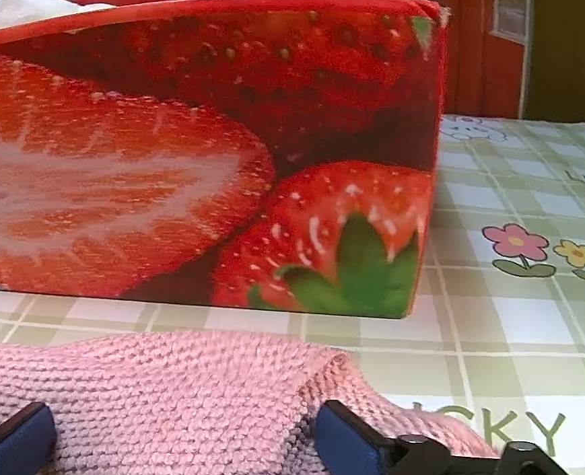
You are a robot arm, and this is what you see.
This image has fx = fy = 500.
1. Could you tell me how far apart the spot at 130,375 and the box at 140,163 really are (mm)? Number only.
91
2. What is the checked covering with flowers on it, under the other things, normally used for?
It is normally used to cover a table and protect it from spills and scratches.
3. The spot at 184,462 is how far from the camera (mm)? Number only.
113
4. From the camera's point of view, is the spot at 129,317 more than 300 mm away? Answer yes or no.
No
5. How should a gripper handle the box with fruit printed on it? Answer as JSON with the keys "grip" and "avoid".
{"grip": "hold opposite sides gently and keep it upright", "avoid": "squeezing hard enough to dent the sides"}
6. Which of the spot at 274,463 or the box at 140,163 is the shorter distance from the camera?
spot at 274,463
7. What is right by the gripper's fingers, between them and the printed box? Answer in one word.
Cloth
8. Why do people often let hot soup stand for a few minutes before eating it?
They let it cool so that it doesn't burn their mouth.
